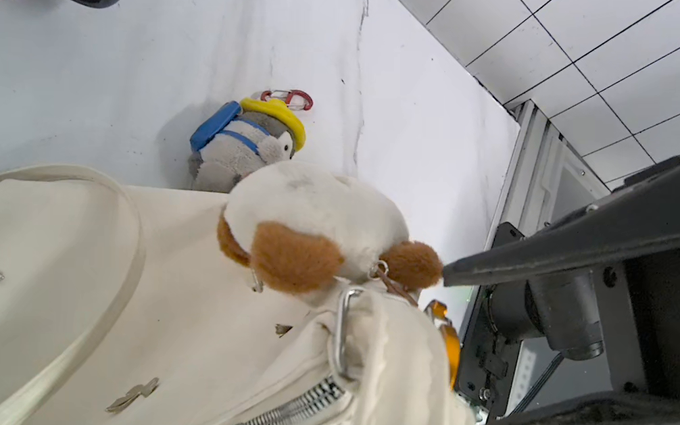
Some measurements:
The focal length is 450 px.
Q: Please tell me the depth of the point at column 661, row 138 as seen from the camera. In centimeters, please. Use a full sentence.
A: From where the picture was taken, the point at column 661, row 138 is about 55.5 cm away.
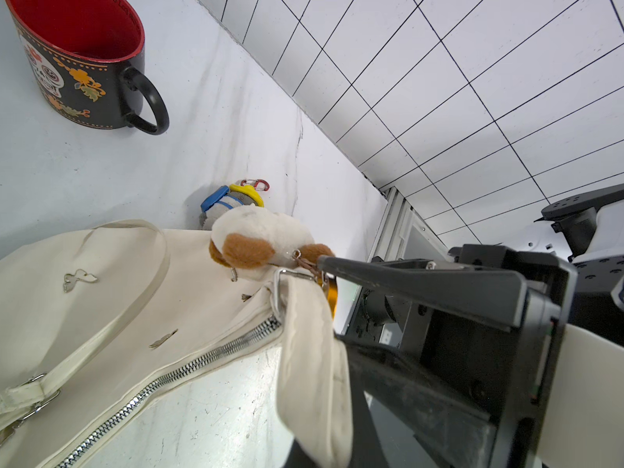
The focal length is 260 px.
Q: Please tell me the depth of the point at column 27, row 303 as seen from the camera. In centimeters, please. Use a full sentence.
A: From where the picture was taken, the point at column 27, row 303 is about 24.9 cm away.
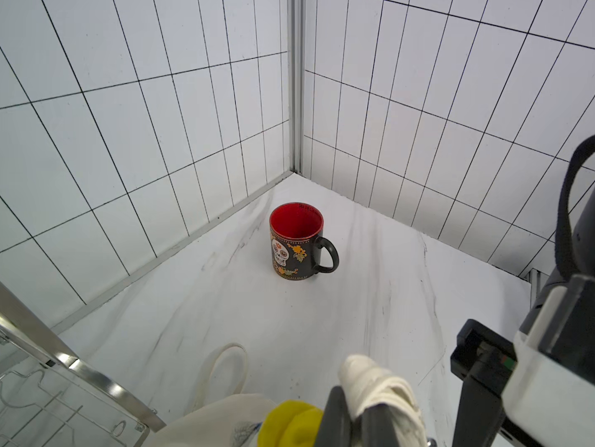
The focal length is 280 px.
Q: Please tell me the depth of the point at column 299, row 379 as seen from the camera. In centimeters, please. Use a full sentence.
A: From where the picture was taken, the point at column 299, row 379 is about 43.8 cm away.
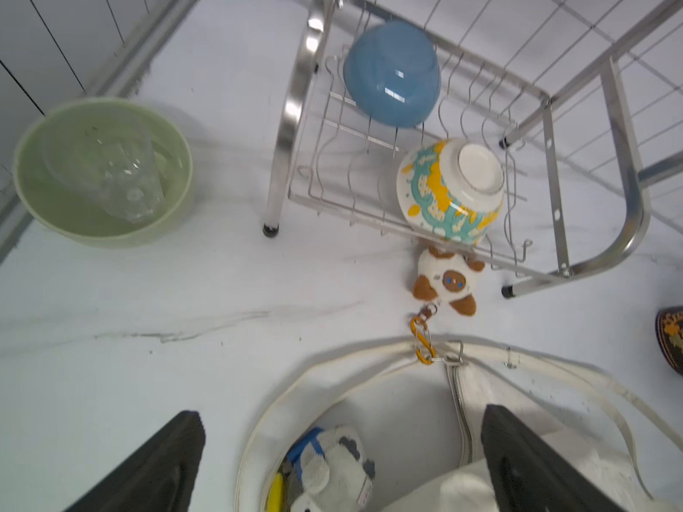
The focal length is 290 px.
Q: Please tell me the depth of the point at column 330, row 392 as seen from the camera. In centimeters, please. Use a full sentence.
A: From where the picture was taken, the point at column 330, row 392 is about 27.6 cm away.
